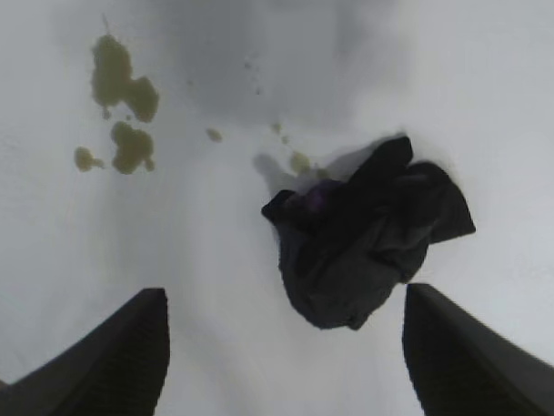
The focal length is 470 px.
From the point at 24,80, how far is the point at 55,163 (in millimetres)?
53

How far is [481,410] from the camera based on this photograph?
8.1cm

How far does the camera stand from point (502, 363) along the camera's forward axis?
81mm

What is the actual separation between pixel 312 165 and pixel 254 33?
0.244ft

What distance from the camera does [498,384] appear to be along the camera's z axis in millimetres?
75

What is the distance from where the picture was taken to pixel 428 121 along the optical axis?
0.745ft

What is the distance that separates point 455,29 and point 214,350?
0.234 m

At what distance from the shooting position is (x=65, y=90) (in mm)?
282

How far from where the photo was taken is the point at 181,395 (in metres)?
0.328

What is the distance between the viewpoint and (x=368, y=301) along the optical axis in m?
0.224

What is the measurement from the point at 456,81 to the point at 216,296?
18.5cm

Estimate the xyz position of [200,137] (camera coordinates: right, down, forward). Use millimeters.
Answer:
(-44, -40, 265)

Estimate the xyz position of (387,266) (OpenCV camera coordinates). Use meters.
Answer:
(0.050, 0.027, 0.213)

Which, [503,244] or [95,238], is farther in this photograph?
[95,238]

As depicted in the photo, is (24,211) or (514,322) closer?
(514,322)

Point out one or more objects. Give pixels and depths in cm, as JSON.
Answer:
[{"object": "rag", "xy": [365, 233], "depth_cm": 21.0}, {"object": "stain", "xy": [115, 76], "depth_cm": 27.0}]

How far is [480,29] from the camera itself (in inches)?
8.28
